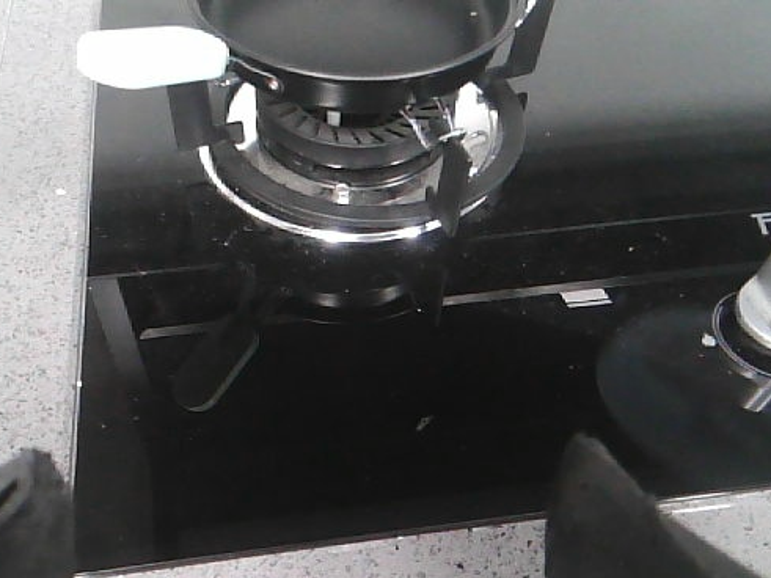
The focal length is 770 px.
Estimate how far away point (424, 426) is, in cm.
32.8
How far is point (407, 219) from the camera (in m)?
0.384
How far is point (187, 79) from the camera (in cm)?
30.4
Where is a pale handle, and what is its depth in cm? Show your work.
Position in the image: (148, 55)
Edges: (77, 58), (228, 58)
Span in the image = 228 - 77 = 151 px
Physical span ~ 6.1 cm
Depth = focal length * physical span / span in the image = 770 * 6.1 / 151 = 31.1 cm
